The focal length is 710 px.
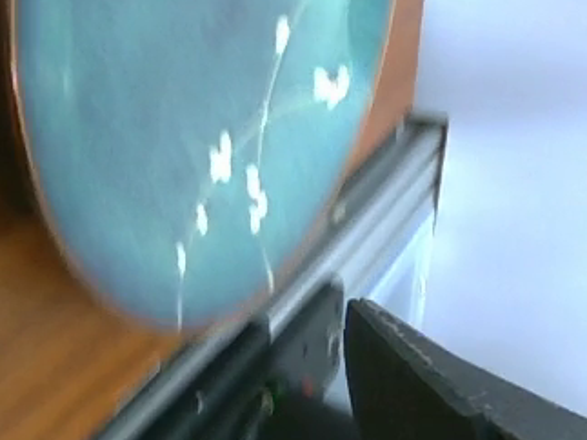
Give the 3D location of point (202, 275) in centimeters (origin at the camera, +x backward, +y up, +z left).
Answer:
(-23.4, -1.8, 3.0)

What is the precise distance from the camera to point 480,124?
538 mm

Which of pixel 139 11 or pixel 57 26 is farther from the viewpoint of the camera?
pixel 139 11

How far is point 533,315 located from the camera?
597 millimetres

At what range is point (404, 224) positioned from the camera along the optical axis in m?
0.526

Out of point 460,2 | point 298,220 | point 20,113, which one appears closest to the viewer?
point 20,113

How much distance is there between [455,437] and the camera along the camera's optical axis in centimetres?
9.0

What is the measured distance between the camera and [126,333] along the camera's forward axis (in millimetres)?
244

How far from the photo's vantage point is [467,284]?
24.01 inches

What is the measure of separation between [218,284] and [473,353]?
1.466ft

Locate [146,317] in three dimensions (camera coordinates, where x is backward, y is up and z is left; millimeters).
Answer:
(-199, -28, 42)

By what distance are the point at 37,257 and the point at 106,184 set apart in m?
0.030

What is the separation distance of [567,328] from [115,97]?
493 mm

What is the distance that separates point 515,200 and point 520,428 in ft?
1.610

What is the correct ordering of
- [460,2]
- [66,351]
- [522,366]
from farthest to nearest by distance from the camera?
[522,366]
[460,2]
[66,351]

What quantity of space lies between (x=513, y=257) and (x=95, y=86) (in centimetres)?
46.3

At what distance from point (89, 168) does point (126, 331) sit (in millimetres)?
85

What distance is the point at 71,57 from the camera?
16.3 centimetres

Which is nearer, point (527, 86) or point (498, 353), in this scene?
point (527, 86)

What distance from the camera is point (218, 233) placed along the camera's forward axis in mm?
247

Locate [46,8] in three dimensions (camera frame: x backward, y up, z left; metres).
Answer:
(-0.143, 0.045, 0.052)

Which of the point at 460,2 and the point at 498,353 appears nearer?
the point at 460,2

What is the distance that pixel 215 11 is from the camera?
0.227 metres
